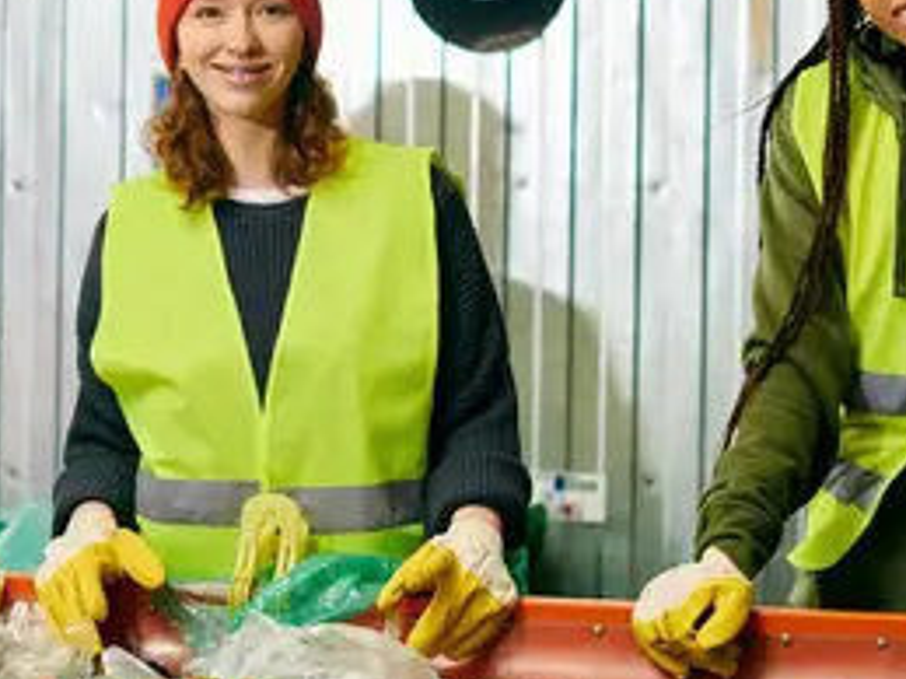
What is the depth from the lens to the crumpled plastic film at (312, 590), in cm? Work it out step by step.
Edges: (247, 611), (397, 561)
Physical size across the line of sight ≈ 16.1 cm
Apparent size = √((397 − 247)² + (611 − 561)²) = 158 px
Focal length ≈ 1870 px
Depth = focal length × physical size ÷ apparent size = 1870 × 16.1 ÷ 158 = 190.6 cm
